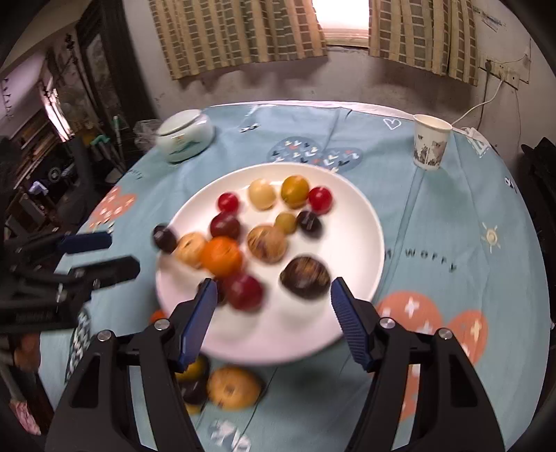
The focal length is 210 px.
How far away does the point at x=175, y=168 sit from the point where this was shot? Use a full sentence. Judging by eye, the point at x=175, y=168 is 0.403 meters from the camera.
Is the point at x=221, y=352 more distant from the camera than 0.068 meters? Yes
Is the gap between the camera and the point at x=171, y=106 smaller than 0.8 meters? No
